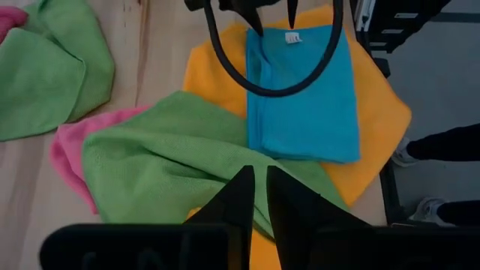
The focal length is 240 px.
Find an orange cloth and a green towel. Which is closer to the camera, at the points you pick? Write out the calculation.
Orange cloth: at (384, 112), depth ≈ 34.1 cm
Green towel: at (160, 160), depth ≈ 27.4 cm
Comparison: 27.4 < 34.1
Answer: green towel
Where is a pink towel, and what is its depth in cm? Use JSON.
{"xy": [72, 133], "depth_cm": 28.0}
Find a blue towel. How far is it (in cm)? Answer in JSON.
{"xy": [302, 124], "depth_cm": 31.4}
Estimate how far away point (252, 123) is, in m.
0.316
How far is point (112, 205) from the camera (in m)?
0.260
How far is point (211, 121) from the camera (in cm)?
31.9
